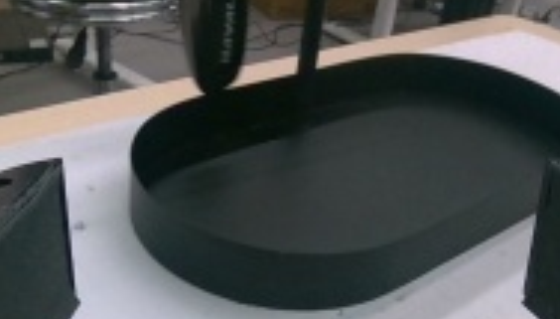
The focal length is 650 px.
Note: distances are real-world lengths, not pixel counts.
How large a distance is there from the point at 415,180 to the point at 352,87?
0.10m

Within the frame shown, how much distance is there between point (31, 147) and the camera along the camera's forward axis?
360 mm

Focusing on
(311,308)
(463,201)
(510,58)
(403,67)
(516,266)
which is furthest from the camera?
(510,58)

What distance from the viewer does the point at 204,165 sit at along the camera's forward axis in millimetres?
360

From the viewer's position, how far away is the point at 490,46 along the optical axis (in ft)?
2.04

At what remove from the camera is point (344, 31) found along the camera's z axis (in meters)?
2.67

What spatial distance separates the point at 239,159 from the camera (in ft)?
1.22

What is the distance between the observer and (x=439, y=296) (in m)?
0.28

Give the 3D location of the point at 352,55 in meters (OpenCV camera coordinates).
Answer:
(0.064, -0.092, 0.584)

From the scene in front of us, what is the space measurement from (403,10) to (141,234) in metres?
2.64

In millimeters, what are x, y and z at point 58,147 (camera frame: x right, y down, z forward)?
(-127, -7, 363)

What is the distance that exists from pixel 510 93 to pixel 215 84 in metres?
0.21

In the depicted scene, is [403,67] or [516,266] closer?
[516,266]

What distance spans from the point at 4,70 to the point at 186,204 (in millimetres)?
1879

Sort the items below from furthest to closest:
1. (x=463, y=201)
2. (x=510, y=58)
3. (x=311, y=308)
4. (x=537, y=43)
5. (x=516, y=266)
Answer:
(x=537, y=43), (x=510, y=58), (x=463, y=201), (x=516, y=266), (x=311, y=308)

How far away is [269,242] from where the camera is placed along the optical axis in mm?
304

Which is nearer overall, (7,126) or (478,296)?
(478,296)

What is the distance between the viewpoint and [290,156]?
381mm

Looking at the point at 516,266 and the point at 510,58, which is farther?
the point at 510,58

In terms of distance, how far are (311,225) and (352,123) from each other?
4.93 inches

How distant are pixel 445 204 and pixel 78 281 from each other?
0.20 m

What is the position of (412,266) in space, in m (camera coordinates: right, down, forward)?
(0.058, 0.047, 0.286)

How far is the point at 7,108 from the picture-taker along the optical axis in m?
1.76
